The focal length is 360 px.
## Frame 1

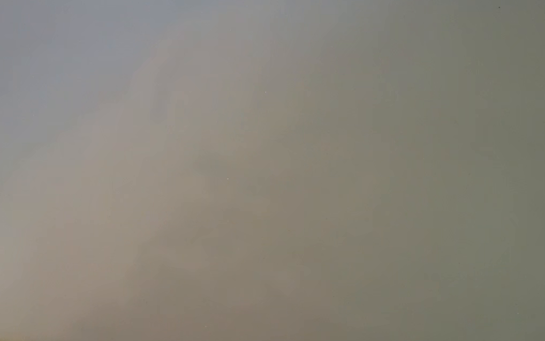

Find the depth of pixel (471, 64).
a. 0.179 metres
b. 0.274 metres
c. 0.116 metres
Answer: c
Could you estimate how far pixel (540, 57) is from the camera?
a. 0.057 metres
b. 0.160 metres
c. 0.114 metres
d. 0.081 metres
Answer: c
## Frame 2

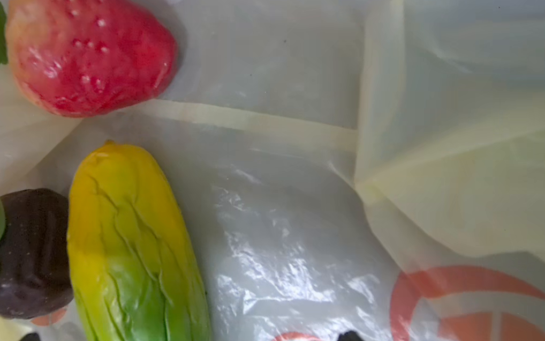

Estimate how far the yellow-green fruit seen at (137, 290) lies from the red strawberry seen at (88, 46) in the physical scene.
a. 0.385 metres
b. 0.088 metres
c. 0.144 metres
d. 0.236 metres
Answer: b
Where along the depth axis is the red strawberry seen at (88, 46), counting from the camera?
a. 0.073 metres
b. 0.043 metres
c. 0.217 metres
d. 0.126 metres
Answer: d
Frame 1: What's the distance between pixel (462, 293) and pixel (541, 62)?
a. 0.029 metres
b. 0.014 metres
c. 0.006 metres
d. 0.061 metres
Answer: d
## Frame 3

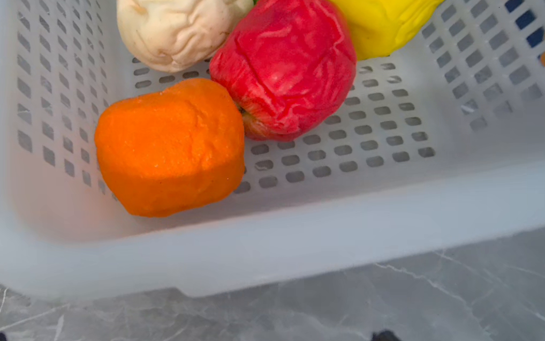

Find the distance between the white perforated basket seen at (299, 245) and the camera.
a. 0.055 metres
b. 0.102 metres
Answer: b
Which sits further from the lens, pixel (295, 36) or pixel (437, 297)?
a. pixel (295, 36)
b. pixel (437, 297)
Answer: b
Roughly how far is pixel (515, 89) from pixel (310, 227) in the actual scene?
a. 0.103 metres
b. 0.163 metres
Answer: b
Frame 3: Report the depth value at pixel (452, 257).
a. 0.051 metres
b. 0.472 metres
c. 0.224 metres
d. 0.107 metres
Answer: c
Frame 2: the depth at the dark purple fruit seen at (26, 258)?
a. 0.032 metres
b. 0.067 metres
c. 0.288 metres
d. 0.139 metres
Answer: d
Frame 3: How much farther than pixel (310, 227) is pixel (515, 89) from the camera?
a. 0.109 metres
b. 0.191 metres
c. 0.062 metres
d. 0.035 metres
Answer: a
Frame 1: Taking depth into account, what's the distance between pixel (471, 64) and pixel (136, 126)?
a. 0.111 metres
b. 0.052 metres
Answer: a
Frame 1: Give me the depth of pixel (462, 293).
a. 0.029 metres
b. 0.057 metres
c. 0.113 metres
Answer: c
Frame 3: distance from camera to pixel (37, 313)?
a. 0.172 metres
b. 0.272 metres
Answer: a
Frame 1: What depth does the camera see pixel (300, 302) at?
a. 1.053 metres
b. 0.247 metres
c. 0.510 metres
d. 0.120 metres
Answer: d
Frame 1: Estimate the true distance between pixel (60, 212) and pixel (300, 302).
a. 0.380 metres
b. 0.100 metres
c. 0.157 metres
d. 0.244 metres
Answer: b
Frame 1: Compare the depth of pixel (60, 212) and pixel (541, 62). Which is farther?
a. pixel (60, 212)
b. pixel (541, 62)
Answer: a
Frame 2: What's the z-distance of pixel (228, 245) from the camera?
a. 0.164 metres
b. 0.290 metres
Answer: a
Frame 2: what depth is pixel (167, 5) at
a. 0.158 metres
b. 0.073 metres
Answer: a
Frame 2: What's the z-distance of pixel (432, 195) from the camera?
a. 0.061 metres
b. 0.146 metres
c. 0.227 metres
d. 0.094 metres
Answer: b
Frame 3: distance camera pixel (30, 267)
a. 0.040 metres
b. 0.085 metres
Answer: b
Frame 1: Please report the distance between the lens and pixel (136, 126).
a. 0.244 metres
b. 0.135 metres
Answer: b
